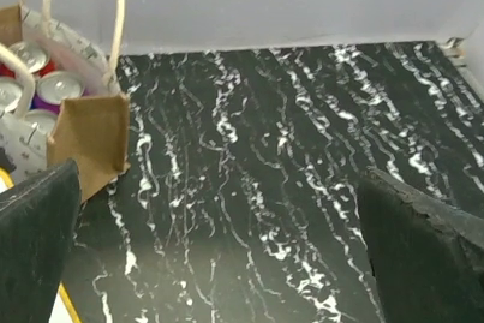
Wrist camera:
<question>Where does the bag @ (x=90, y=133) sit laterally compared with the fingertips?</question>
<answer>15.3 cm to the left</answer>
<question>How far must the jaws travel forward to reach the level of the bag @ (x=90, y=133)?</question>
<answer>25.5 cm</answer>
